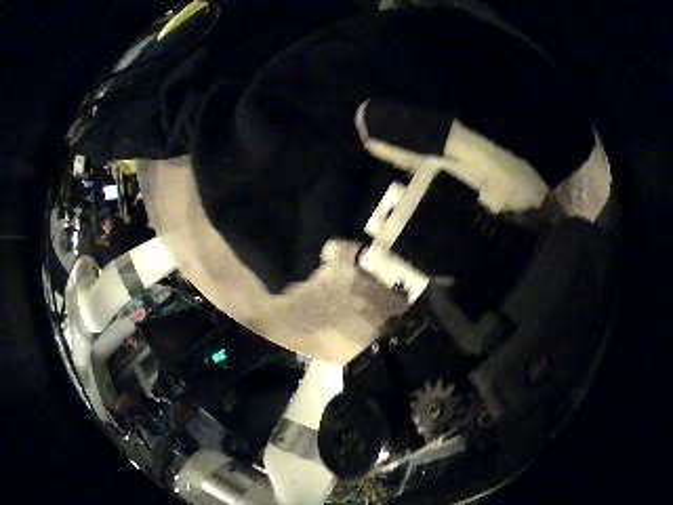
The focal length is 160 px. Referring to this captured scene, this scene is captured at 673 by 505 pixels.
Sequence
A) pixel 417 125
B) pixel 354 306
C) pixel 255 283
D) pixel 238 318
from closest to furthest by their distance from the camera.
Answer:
1. pixel 417 125
2. pixel 354 306
3. pixel 255 283
4. pixel 238 318

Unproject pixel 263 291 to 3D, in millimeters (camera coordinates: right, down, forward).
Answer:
(-51, 33, 112)

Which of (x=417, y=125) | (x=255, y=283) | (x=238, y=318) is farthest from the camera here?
(x=238, y=318)

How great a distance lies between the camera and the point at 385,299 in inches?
3.09

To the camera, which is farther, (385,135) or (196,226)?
(196,226)

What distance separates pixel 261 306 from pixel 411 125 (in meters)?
0.149

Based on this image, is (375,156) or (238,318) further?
(238,318)

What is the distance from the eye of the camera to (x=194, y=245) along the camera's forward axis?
128mm

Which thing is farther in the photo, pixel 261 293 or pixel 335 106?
pixel 261 293

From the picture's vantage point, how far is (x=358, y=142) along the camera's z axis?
5.1 cm

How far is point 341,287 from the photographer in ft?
0.278

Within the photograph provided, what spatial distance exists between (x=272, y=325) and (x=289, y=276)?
7.6 centimetres

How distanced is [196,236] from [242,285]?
67mm

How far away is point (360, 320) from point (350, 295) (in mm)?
21

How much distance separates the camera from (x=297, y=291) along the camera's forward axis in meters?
0.098

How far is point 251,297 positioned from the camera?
0.124 m

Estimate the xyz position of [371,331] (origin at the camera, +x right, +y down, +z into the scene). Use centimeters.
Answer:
(2.6, 5.3, 9.3)

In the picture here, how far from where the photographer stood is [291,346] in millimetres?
140

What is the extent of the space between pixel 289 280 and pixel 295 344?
3.32 inches

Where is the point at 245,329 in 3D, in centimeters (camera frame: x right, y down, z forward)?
(-18.9, 17.8, 29.9)

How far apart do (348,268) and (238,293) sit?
0.364 feet

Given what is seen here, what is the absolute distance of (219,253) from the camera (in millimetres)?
114

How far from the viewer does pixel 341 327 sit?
0.100 metres
